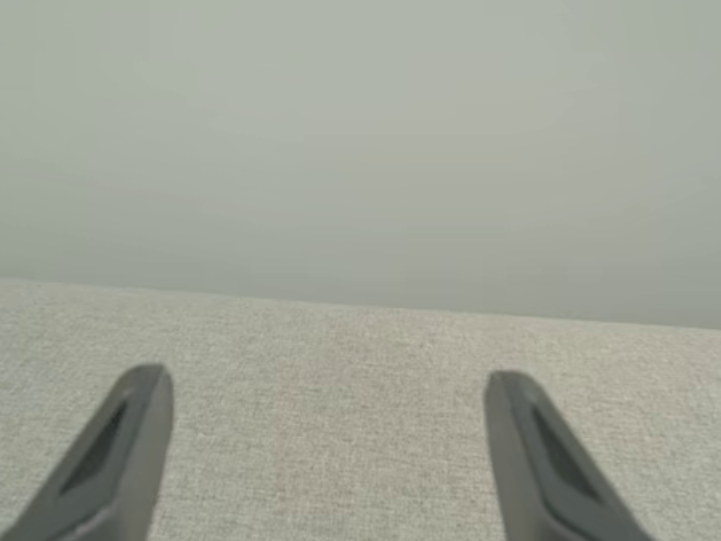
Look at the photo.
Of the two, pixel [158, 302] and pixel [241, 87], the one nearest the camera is pixel [158, 302].
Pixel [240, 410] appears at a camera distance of 360 mm.
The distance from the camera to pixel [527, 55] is 602 mm.
